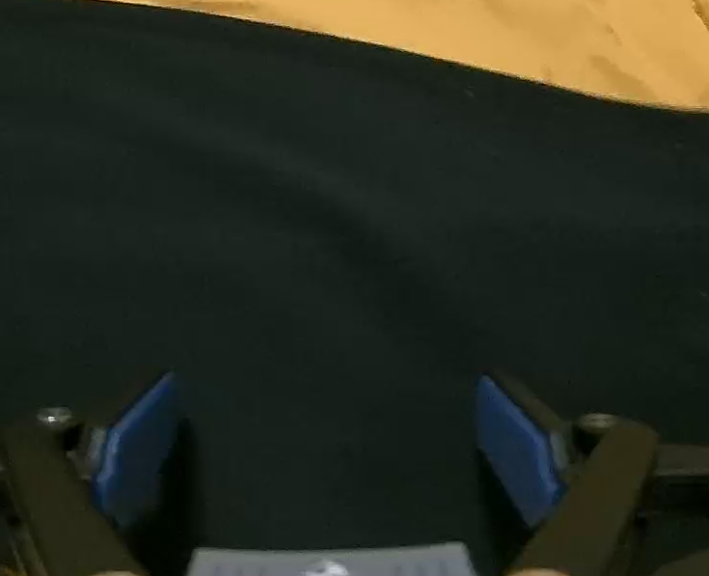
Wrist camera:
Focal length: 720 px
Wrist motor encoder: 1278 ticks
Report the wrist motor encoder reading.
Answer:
1278 ticks
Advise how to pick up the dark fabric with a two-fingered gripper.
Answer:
Pinch a fold or edge gently.
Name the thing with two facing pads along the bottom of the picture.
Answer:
A robot gripper.
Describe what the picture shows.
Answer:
An open gripper with blue finger pads is over a dark, cloth-like surface, with a wrinkled yellow-orange surface along the top edge.
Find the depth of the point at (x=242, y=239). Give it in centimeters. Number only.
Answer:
16.0
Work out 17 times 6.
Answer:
102
